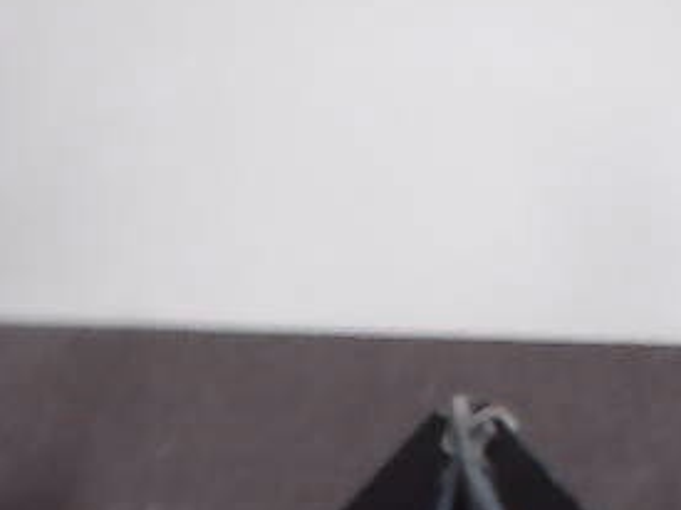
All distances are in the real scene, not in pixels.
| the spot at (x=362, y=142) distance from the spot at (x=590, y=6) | 7.2 inches |
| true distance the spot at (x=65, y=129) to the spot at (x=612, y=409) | 16.9 inches |
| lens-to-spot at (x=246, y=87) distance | 30.2 inches |
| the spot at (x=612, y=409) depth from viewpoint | 31.1 inches |
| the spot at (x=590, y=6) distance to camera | 28.4 inches |
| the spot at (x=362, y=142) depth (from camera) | 30.8 inches |
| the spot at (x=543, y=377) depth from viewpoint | 32.3 inches |
